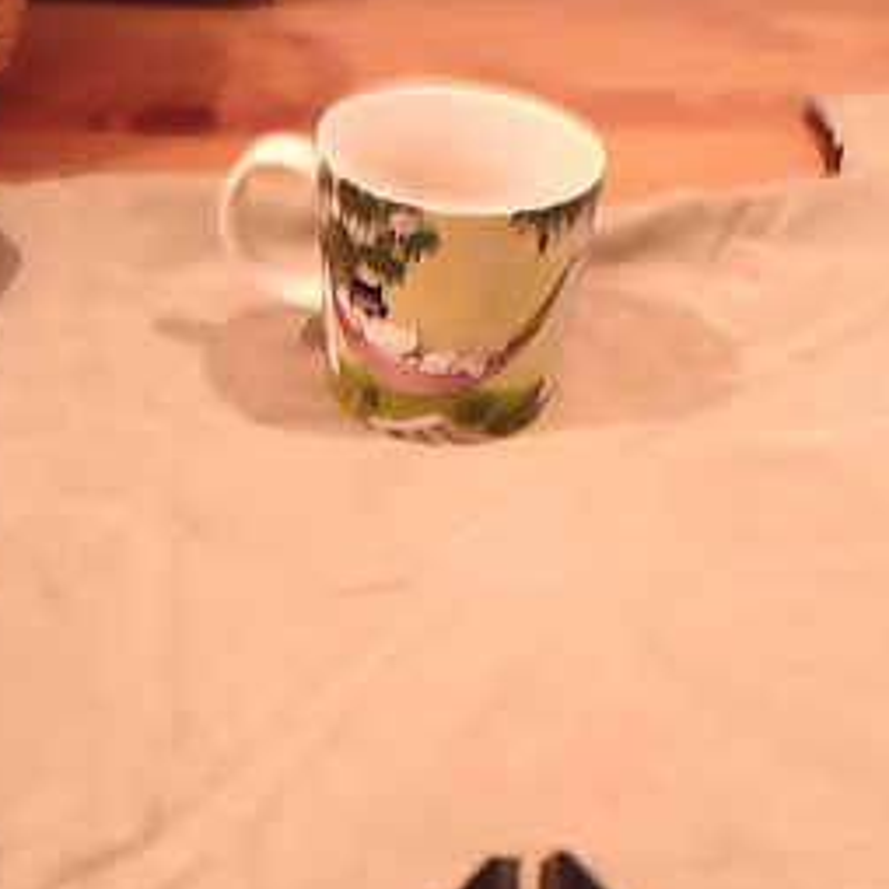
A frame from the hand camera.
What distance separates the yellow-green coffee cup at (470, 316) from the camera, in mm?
~439 millimeters

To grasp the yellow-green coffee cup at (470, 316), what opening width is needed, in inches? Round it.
~4 inches

